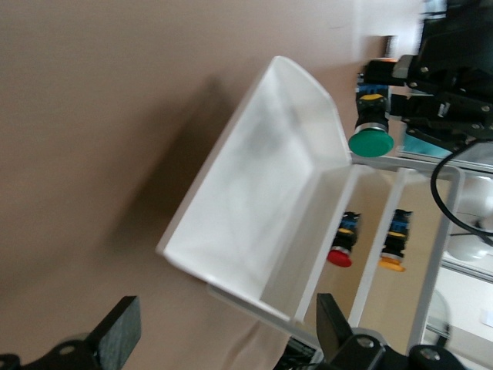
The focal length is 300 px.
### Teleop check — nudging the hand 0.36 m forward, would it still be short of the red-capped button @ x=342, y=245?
Nope.

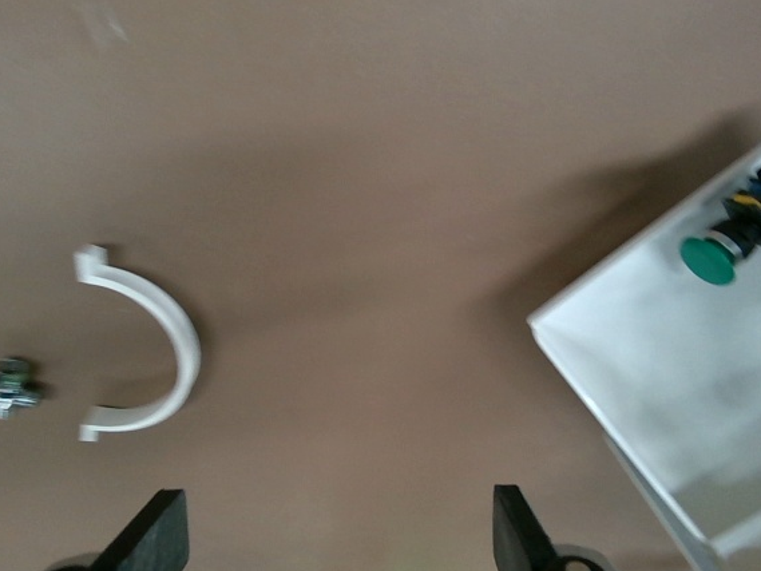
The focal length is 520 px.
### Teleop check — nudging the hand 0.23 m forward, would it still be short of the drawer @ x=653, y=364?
Yep.

